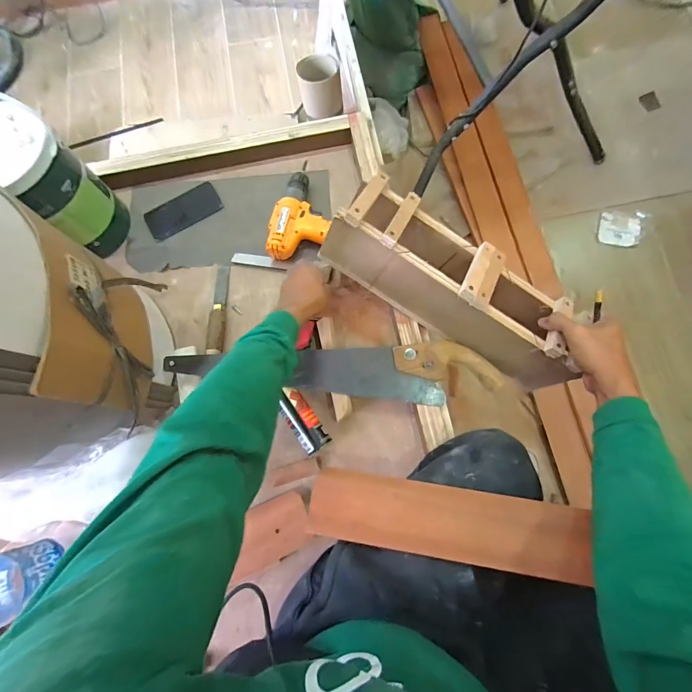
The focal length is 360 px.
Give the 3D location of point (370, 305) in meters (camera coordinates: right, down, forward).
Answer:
(0.048, -0.078, 0.683)

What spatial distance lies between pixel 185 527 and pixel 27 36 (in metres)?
1.910

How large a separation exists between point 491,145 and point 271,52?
873mm

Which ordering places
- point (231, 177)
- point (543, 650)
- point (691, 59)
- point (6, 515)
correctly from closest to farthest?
point (543, 650), point (6, 515), point (231, 177), point (691, 59)

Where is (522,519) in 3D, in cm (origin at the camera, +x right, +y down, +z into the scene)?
(21.8, 21.3, 43.9)

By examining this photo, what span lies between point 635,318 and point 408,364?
2.653 feet

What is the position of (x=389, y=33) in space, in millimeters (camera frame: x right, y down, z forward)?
(129, -927, 1055)

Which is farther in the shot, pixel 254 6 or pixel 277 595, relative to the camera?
pixel 254 6

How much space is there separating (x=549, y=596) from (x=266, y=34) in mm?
1762

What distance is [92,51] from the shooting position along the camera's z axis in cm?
128.8

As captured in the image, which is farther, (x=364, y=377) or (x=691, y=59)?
(x=691, y=59)

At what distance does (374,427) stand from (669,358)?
2.943ft

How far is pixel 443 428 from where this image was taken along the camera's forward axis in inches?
22.89

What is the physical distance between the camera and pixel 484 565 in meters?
0.432

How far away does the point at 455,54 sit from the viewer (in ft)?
3.569

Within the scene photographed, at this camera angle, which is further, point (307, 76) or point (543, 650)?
point (307, 76)

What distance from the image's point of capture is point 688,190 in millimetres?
1017

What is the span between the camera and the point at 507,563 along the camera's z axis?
0.430m

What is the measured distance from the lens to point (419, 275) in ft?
1.726

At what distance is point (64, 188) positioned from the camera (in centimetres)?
58.0

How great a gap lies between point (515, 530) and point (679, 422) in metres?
0.848

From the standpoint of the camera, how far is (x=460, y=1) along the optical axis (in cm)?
119.9

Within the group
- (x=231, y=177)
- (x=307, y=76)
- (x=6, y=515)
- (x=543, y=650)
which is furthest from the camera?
(x=307, y=76)
